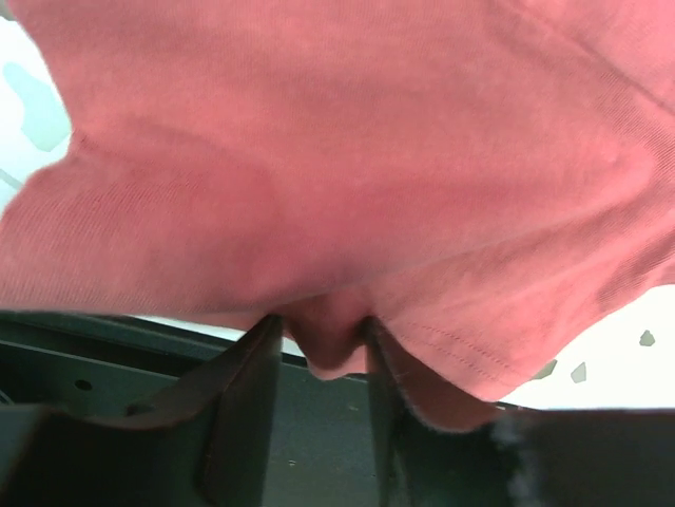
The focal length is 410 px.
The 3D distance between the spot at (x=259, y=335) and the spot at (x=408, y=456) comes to 6.9 centimetres.
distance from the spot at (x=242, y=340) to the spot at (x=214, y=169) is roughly 4.7 centimetres
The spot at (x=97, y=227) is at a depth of 9.9 centimetres.
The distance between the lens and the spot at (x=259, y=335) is 11.9 centimetres.
